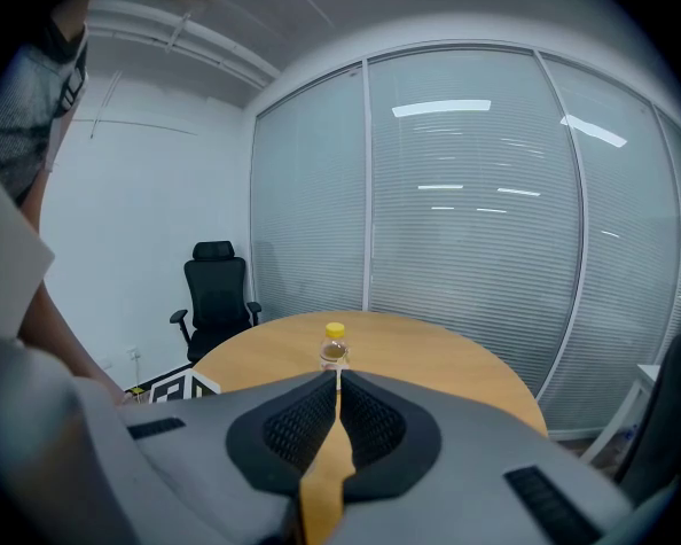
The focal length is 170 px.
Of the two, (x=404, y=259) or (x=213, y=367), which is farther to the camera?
(x=404, y=259)

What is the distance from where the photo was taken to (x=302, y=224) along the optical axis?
1120mm

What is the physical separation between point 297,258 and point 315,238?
0.210 m

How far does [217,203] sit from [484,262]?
1.931 meters

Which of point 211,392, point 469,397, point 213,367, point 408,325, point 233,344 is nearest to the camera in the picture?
point 211,392

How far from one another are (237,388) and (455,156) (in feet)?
3.884

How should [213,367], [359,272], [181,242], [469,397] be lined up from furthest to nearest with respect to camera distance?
[181,242] → [359,272] → [213,367] → [469,397]

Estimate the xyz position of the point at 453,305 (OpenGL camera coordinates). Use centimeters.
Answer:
(53.6, -15.2, -73.2)

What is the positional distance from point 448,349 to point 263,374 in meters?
0.617

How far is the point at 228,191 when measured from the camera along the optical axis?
1.363 m

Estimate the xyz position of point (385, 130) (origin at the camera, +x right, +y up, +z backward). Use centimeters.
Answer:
(24.4, 76.8, -78.2)

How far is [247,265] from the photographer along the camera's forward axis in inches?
57.55

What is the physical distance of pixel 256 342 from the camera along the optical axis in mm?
562

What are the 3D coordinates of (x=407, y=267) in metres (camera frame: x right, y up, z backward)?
(0.332, 0.024, -0.830)

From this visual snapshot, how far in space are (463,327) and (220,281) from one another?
5.578 feet

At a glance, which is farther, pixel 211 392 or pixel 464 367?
pixel 464 367

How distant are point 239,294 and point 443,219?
154.6 centimetres

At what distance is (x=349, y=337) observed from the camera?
634 mm

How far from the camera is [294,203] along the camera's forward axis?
113.4cm

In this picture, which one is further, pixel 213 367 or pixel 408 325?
pixel 408 325

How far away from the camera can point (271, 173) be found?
1217 millimetres

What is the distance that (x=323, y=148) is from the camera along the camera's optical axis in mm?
968

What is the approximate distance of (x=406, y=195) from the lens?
0.789m
